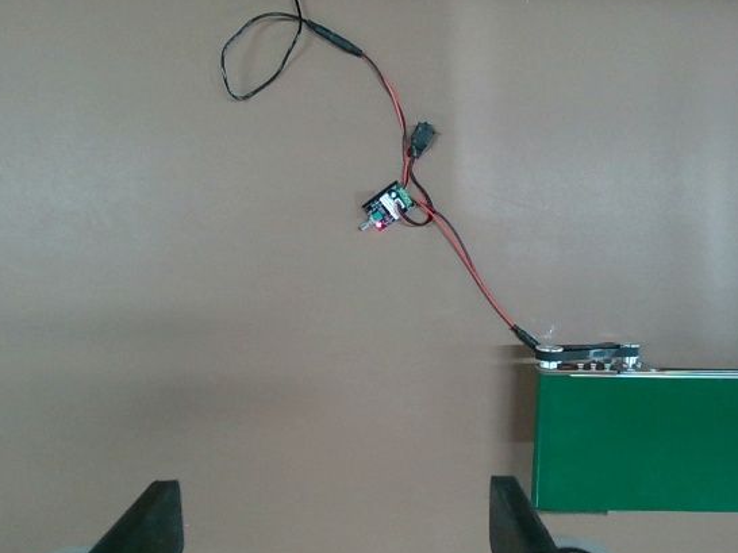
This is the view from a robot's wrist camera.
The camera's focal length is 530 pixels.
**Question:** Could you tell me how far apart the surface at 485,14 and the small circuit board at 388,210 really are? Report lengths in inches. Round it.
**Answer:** 10 inches.

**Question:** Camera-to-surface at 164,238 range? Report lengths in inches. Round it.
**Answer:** 24 inches.

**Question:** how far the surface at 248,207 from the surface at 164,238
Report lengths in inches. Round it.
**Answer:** 4 inches.

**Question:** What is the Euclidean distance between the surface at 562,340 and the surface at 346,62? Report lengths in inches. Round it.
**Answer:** 16 inches.

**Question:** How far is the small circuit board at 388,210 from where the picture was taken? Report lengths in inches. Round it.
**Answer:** 23 inches.

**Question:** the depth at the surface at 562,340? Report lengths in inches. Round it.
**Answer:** 24 inches.

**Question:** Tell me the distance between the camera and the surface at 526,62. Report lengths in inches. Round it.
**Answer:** 23 inches.

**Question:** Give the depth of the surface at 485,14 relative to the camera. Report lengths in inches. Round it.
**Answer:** 23 inches.

